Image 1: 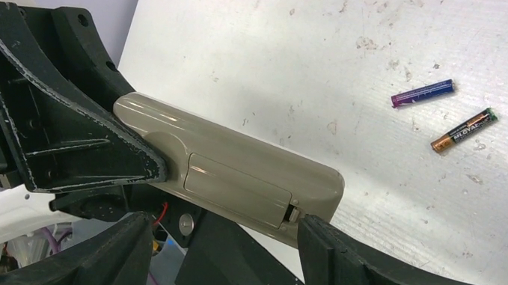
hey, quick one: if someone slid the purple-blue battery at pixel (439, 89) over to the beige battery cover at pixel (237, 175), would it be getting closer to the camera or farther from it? closer
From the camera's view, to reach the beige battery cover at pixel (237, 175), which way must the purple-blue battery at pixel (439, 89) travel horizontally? left
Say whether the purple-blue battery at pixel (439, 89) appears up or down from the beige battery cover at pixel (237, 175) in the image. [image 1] up
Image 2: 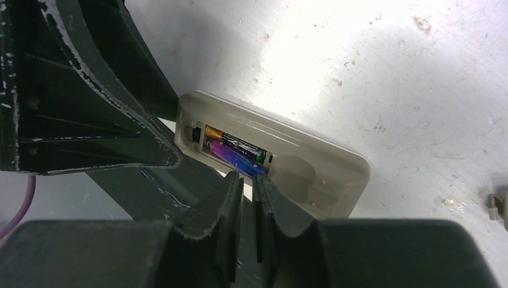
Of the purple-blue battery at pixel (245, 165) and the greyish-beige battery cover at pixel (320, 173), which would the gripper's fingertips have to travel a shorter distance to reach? the purple-blue battery
